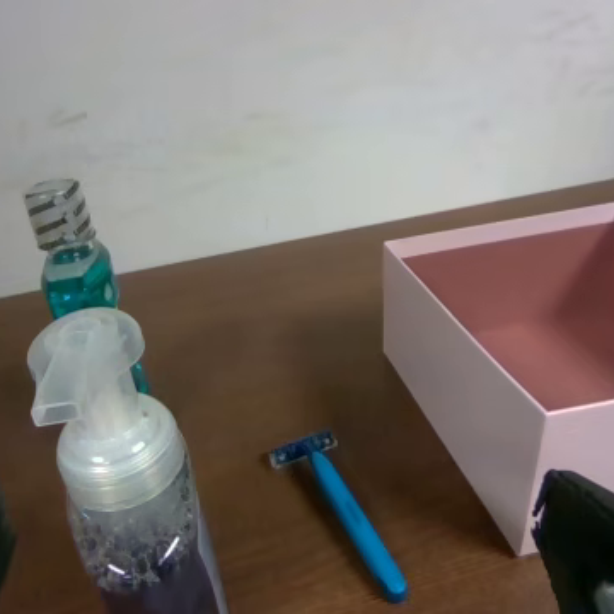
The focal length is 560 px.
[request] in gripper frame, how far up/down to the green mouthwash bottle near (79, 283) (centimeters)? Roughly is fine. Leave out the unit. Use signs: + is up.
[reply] -5
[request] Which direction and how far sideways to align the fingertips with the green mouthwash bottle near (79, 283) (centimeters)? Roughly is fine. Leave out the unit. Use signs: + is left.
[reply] +11
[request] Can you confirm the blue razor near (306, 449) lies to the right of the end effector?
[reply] Yes
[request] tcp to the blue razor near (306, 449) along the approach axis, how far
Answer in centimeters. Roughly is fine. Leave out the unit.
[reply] 20
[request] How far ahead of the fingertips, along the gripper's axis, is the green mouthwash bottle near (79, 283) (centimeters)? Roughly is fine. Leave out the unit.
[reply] 21
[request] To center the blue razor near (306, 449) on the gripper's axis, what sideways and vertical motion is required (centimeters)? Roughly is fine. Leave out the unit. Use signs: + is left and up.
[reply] -2, -15
